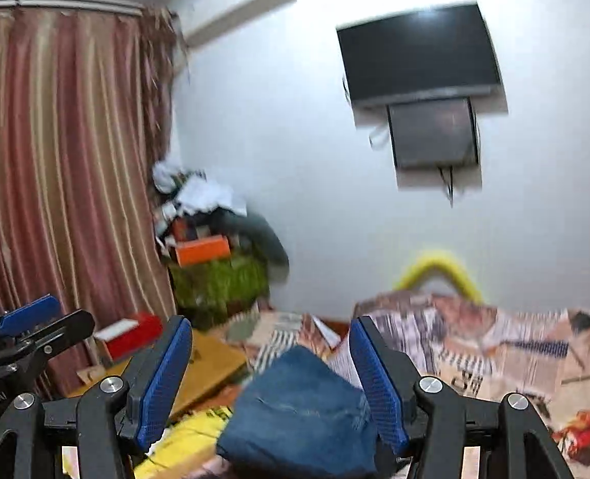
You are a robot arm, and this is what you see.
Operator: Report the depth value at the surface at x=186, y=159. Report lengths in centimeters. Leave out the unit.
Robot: 213
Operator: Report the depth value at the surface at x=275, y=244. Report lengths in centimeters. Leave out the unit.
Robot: 177
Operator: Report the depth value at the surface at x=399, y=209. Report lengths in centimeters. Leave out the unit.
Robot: 147
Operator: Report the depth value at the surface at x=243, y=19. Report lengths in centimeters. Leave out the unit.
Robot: 160
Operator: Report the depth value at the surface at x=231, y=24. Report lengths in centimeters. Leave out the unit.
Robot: 164
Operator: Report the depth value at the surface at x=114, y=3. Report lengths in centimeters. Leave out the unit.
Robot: 146
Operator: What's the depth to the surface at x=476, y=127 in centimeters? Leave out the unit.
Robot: 118
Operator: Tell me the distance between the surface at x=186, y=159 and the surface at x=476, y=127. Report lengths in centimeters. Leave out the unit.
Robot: 185
